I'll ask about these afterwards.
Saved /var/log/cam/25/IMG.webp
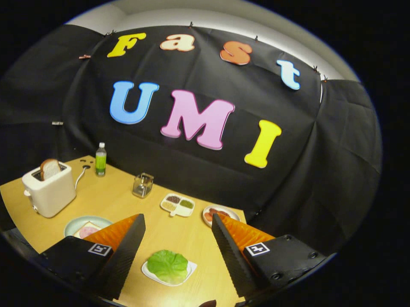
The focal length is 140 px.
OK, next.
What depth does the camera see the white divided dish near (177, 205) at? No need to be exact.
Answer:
0.59 m
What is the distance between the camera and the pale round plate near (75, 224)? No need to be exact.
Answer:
0.24 m
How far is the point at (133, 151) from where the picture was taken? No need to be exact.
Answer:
0.77 m
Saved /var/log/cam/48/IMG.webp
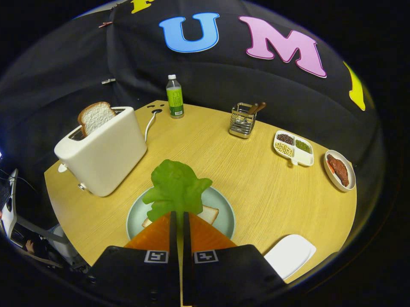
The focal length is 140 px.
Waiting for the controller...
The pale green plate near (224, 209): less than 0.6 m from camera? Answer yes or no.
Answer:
yes
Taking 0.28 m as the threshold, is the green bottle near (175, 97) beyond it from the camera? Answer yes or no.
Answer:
yes
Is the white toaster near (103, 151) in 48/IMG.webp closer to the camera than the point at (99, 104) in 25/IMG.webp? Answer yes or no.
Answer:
yes
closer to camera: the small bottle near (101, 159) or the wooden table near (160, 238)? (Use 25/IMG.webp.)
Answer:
the wooden table
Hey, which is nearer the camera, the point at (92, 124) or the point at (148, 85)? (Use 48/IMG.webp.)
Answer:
the point at (92, 124)
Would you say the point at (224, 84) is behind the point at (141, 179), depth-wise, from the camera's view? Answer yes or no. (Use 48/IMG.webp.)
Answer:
yes
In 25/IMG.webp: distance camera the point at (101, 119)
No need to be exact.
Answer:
0.72 m
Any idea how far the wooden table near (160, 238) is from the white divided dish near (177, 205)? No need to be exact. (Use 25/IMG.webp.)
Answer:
0.22 m
